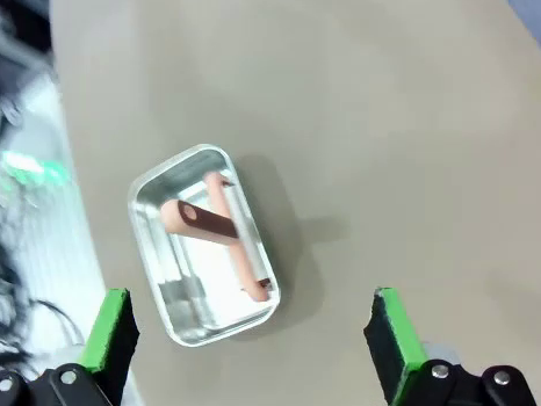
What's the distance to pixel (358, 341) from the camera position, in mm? approximately 391 millimetres
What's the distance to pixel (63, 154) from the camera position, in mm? approximately 770 millimetres
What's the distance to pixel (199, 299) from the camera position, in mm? approximately 454 millimetres
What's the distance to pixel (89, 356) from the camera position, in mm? approximately 100 millimetres
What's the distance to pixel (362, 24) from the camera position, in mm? approximately 437 millimetres
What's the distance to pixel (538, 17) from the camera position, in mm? approximately 1170 millimetres
